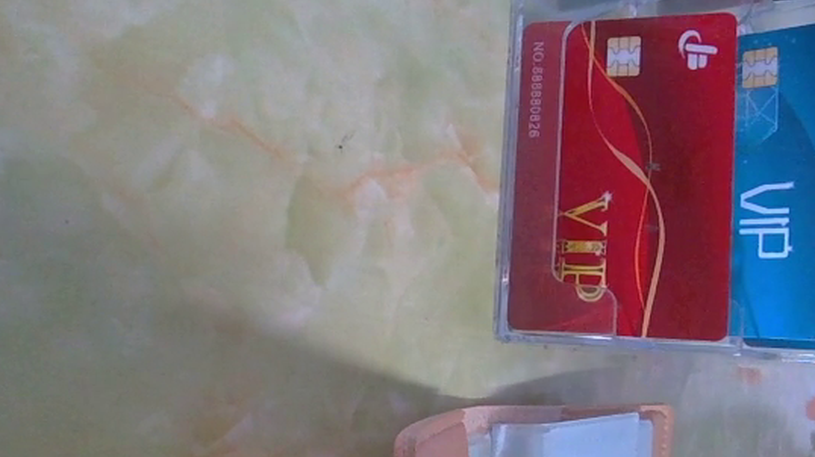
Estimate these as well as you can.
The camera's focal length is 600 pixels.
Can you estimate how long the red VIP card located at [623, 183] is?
I'd guess 0.084 m.
